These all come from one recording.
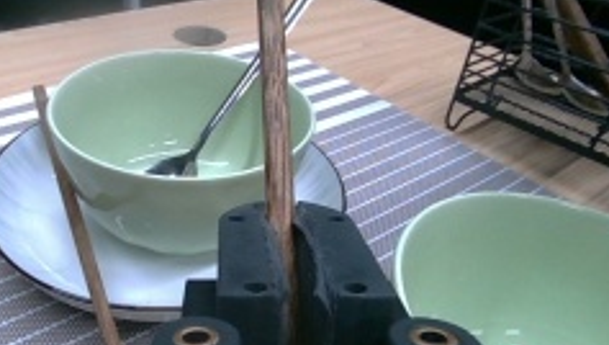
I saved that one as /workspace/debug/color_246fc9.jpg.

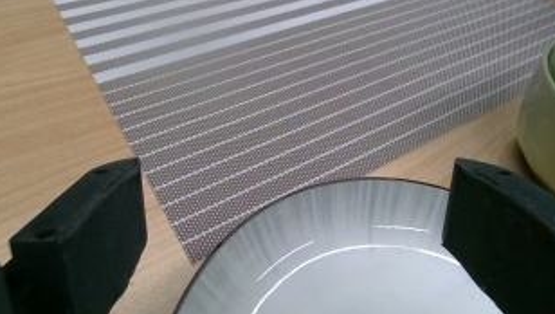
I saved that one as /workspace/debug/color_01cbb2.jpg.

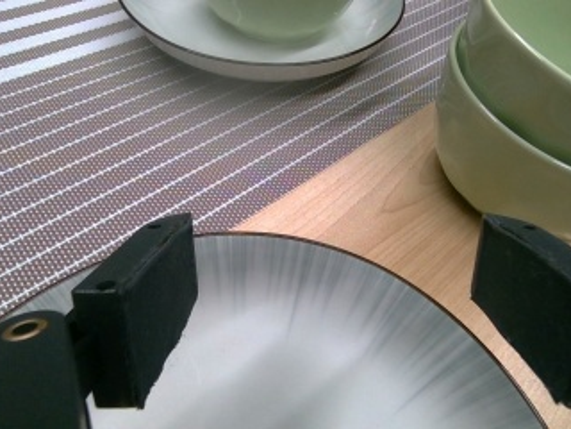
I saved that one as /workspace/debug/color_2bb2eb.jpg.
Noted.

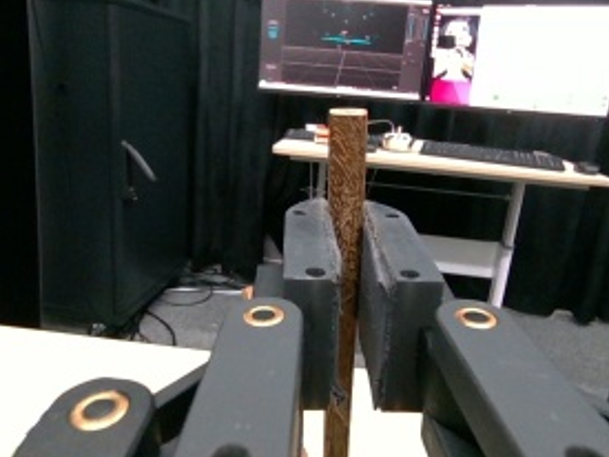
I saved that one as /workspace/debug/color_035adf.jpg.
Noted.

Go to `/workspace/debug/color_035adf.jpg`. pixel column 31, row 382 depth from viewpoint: 50.5 centimeters
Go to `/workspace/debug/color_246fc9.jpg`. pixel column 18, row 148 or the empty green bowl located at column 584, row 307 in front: the empty green bowl located at column 584, row 307
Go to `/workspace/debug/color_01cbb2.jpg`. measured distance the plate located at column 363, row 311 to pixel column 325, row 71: 18.4 centimeters
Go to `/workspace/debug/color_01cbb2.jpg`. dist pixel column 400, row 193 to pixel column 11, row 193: 20.3 centimeters
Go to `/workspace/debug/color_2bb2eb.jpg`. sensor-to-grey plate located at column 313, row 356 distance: 13.6 centimeters
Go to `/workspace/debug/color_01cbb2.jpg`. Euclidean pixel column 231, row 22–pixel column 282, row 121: 12.2 centimeters
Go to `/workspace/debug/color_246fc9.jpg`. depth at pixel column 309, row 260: 9.1 centimeters
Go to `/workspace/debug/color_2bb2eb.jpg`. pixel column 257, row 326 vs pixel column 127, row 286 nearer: pixel column 127, row 286
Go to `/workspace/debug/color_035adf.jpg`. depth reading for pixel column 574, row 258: 208.7 centimeters
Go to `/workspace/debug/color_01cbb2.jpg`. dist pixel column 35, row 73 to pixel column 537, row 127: 32.2 centimeters
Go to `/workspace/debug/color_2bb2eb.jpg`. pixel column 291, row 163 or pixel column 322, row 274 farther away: pixel column 291, row 163
